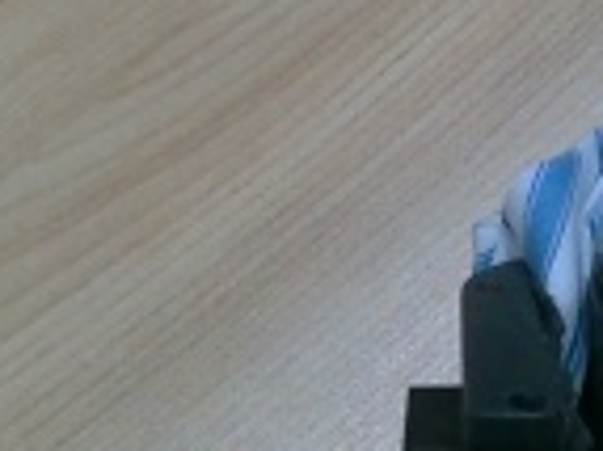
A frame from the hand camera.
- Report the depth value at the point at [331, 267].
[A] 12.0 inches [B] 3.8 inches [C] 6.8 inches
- C
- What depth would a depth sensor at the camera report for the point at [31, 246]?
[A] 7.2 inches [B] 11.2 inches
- A
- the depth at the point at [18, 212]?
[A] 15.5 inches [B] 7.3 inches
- B
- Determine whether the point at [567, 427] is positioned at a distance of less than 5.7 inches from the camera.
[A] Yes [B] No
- A
